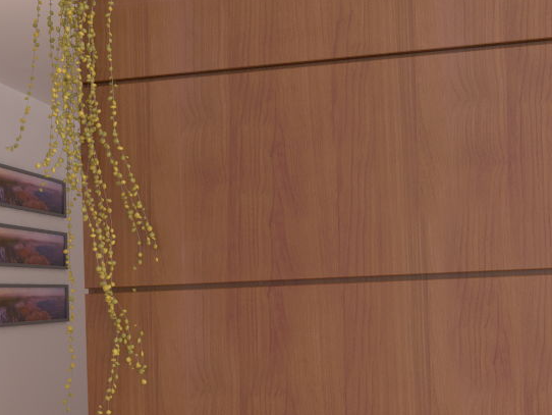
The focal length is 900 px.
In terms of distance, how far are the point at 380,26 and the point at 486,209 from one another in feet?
1.25

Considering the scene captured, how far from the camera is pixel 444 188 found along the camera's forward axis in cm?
161

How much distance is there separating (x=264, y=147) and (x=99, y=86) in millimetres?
352

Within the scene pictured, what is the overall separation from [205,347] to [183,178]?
32cm

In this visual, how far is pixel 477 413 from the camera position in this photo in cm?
156

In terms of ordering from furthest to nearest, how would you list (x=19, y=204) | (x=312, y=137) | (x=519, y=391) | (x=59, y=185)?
(x=59, y=185)
(x=19, y=204)
(x=312, y=137)
(x=519, y=391)

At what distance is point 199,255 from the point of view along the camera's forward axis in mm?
1680

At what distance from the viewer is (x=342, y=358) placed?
1613 mm

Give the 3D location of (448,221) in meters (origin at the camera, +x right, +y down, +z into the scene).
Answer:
(0.30, 0.03, 1.60)

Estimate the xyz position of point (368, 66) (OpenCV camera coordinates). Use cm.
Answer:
(17, -25, 165)

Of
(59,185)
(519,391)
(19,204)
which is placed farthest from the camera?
(59,185)

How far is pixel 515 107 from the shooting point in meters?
1.59

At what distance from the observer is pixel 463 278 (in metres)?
1.59

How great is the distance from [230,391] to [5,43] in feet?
11.1

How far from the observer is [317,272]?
164 centimetres

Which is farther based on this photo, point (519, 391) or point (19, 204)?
point (19, 204)

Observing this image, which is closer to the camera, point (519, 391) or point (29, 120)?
point (519, 391)

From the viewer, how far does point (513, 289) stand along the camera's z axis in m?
1.57

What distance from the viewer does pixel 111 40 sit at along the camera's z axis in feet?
5.58

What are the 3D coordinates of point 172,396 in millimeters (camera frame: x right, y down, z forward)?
(-193, 351, 1667)

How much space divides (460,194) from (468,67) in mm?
224

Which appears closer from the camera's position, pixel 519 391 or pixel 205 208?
pixel 519 391

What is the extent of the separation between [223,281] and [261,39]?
46cm
